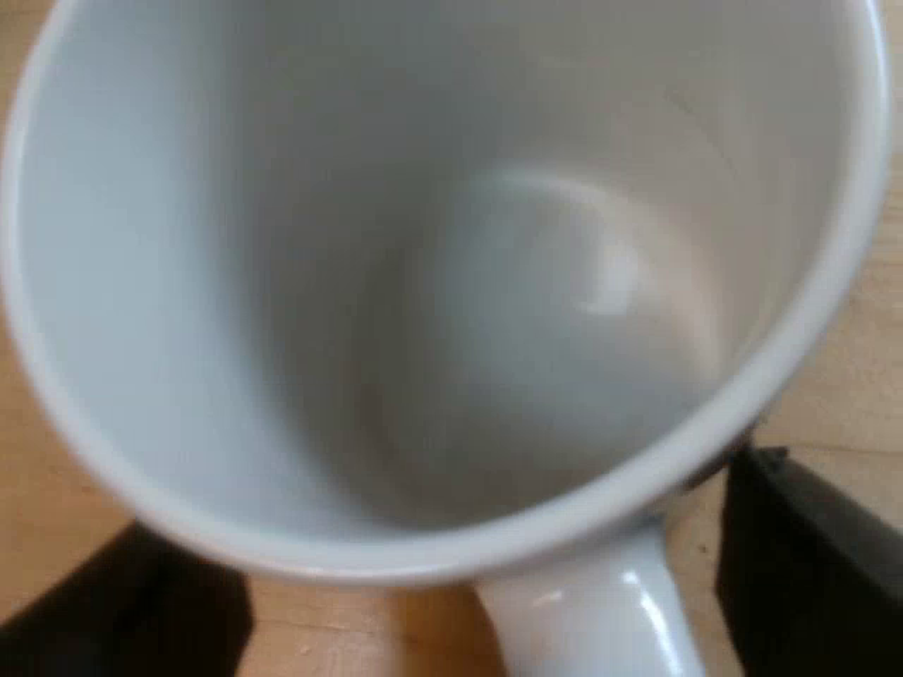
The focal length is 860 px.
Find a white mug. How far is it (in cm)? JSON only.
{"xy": [220, 162], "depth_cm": 11.4}
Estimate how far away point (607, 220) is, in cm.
16.8
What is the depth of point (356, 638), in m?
0.162
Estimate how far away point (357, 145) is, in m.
0.139
